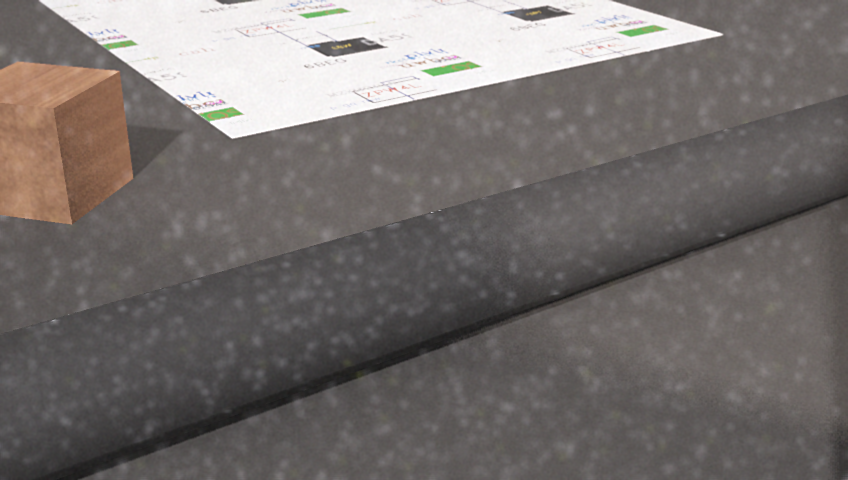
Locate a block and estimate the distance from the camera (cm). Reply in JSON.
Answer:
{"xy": [60, 140], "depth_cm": 25.1}

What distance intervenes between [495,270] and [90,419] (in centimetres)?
7.9

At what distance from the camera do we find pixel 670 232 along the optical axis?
0.226 meters

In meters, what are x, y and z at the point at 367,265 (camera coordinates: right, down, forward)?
(-0.010, 0.005, 0.190)

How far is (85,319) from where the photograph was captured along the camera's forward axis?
0.170 meters

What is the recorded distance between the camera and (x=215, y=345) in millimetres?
173

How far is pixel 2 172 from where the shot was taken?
0.259 metres

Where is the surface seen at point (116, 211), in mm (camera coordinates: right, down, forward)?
(-78, -7, 267)

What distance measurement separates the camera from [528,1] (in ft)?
1.525

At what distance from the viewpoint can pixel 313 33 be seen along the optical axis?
1.366ft

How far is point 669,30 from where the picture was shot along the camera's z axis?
1.387 feet

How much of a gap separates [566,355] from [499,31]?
237 millimetres

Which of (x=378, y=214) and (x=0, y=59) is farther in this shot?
(x=0, y=59)

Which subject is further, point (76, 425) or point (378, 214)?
point (378, 214)

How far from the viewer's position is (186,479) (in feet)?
0.569

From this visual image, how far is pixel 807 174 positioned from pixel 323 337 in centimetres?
13.0

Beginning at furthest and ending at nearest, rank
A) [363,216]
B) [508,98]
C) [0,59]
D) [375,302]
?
[0,59] → [508,98] → [363,216] → [375,302]

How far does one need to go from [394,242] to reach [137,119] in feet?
0.528
